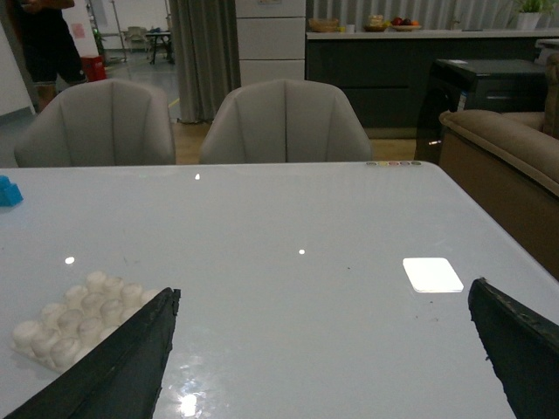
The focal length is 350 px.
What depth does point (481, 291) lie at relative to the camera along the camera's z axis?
0.307ft

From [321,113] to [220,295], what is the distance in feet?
2.101

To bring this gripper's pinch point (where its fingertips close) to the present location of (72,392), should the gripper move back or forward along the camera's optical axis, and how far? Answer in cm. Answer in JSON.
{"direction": "back", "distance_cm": 3.7}

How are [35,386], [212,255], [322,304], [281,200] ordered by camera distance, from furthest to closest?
[281,200] > [212,255] > [322,304] > [35,386]

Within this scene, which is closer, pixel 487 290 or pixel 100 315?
pixel 487 290

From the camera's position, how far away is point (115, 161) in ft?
3.358

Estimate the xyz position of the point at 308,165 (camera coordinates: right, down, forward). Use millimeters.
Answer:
(72, -121, 873)

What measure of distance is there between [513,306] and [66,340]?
0.420 metres

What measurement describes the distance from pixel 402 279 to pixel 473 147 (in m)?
1.013

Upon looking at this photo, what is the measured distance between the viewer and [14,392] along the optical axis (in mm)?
360

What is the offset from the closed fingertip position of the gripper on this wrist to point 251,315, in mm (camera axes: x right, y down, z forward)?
(-45, 109, 350)

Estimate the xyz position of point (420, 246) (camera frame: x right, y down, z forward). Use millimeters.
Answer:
(234, 55, 578)

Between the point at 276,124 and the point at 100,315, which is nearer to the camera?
the point at 100,315

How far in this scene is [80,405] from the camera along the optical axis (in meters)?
0.061

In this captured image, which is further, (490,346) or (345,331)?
(345,331)

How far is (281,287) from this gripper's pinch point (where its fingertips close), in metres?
0.405

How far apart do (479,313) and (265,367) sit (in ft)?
1.088

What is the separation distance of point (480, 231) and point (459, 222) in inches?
1.59

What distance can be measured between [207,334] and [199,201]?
36.1 cm

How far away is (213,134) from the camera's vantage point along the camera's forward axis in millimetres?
926

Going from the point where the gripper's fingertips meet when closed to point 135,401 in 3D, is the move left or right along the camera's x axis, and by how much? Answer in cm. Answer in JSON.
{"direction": "left", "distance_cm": 4.0}

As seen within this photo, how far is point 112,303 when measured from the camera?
41.7 centimetres

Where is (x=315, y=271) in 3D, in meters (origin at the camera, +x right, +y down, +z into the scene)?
(0.054, 0.087, 0.528)

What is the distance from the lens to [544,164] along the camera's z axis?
996mm

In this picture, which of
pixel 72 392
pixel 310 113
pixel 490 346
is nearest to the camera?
pixel 72 392

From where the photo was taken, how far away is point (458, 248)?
57.1 cm

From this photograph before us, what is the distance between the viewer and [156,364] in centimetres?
8.7
